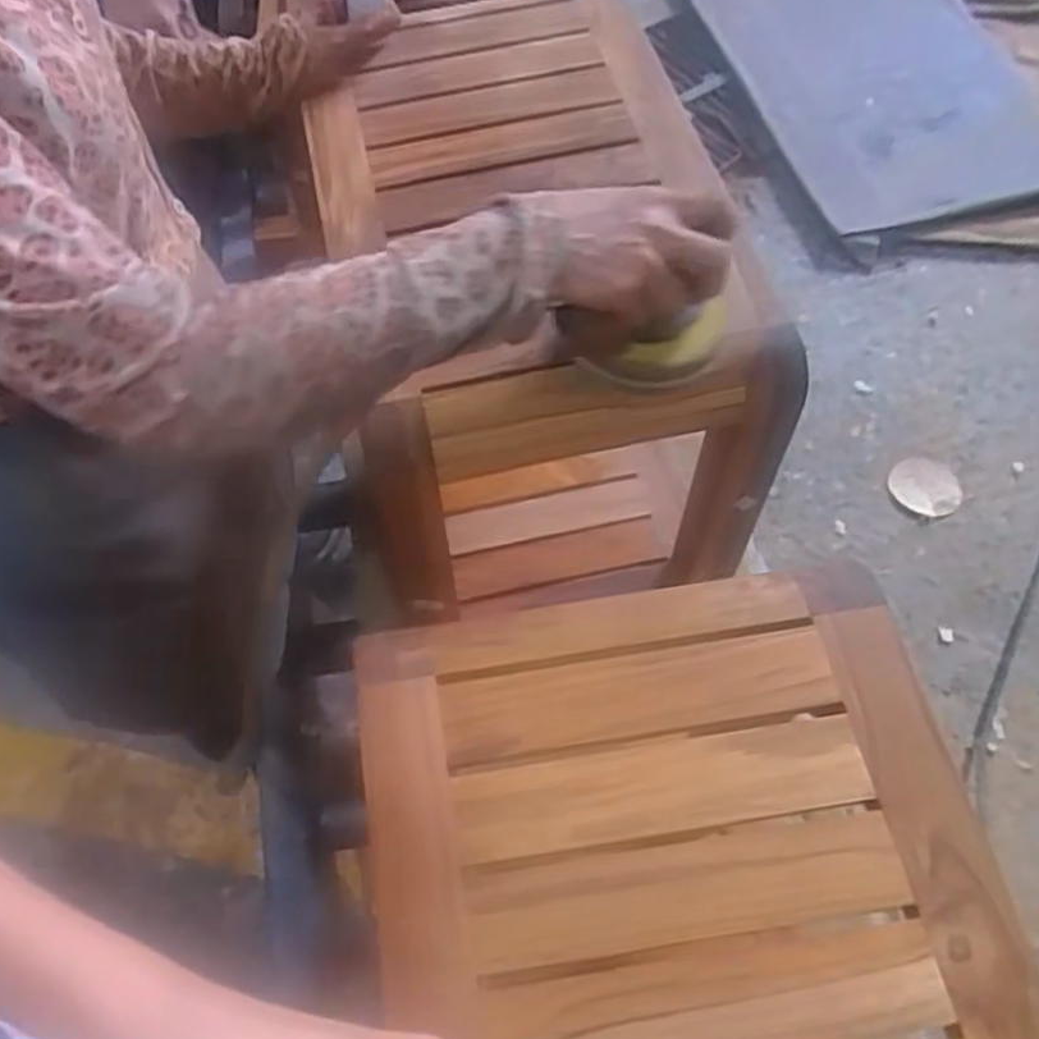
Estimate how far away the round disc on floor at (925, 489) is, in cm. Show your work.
Opposite edges: (886, 488), (962, 488)
True size ≈ 12.8 cm
Size in pixels = 962 - 886 = 76 px
Focal length ≈ 910 px
Depth = focal length · true size / size in pixels = 910 · 12.8 / 76 = 153.3 cm
